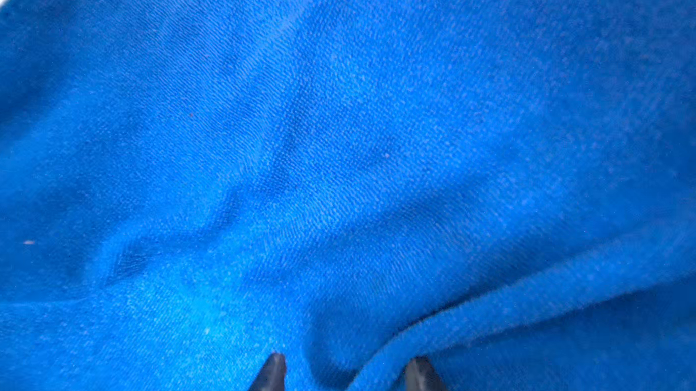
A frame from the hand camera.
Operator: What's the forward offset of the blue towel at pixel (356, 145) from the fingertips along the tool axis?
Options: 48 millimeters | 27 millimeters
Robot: 27 millimeters
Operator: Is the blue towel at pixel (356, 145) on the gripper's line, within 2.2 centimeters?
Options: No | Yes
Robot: No
